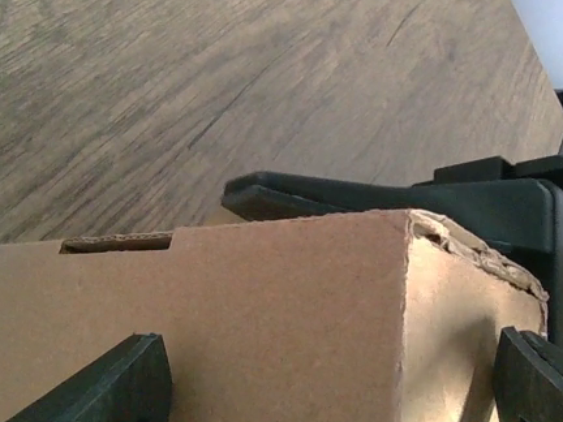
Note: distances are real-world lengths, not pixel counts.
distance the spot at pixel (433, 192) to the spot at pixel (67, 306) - 10 cm
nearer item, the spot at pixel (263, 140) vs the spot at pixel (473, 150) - the spot at pixel (263, 140)
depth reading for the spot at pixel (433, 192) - 12 cm
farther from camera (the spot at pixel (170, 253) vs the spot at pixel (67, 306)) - the spot at pixel (67, 306)
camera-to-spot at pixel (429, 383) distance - 8 cm
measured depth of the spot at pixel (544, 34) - 59 cm
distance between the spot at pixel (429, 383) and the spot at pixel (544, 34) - 64 cm
